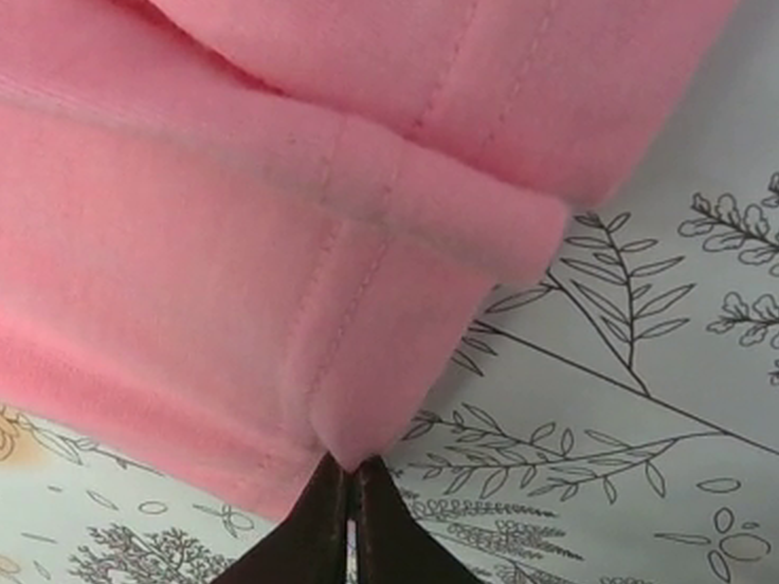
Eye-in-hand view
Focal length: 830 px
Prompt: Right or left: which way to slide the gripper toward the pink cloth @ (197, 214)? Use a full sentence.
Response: Relative to my fingers, the pink cloth @ (197, 214) is on my left.

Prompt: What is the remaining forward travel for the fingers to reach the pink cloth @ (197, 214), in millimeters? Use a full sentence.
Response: For the fingertips to be even with the pink cloth @ (197, 214), the arm must advance 8 millimeters.

